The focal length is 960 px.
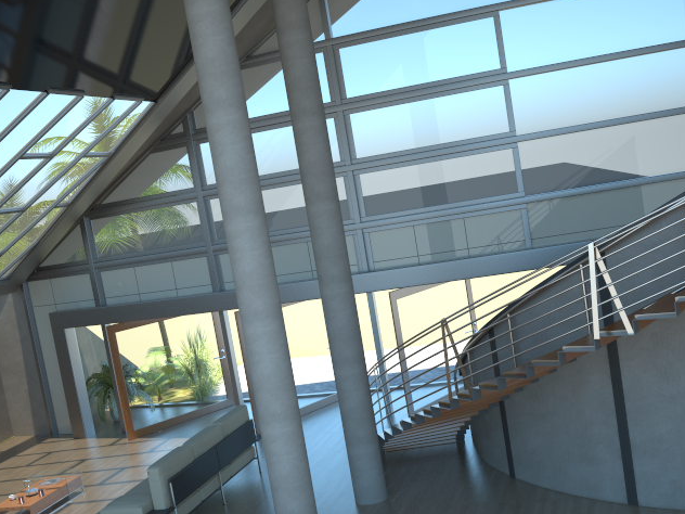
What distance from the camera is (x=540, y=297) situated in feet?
32.6

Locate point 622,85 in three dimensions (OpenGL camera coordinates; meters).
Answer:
(3.92, 2.39, -13.62)

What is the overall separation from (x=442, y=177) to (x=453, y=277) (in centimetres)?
148

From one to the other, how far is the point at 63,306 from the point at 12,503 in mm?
5212

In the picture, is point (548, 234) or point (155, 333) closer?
point (548, 234)

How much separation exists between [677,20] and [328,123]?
201 inches

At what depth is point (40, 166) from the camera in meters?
13.1

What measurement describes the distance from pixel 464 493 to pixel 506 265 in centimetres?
422

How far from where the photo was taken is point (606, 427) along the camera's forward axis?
9.55m

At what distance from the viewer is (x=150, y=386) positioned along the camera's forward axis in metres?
16.4

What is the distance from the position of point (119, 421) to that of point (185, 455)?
608cm

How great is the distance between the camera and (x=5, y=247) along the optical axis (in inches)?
597

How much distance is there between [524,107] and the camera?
1387cm

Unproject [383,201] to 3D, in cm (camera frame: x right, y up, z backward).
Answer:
(61, 83, -1448)

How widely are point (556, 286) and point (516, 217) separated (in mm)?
4412

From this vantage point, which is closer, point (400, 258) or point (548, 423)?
point (548, 423)

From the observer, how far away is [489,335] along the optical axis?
10.8 m

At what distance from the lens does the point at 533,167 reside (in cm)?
1394

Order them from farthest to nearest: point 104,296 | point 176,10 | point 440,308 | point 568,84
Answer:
point 104,296 > point 440,308 > point 568,84 > point 176,10

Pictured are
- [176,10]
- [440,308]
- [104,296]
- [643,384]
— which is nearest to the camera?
[643,384]

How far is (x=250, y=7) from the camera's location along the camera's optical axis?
509 inches

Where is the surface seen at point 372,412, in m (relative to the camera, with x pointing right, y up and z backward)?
(0.34, -1.76, -10.81)

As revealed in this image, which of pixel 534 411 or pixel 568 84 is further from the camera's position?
pixel 568 84
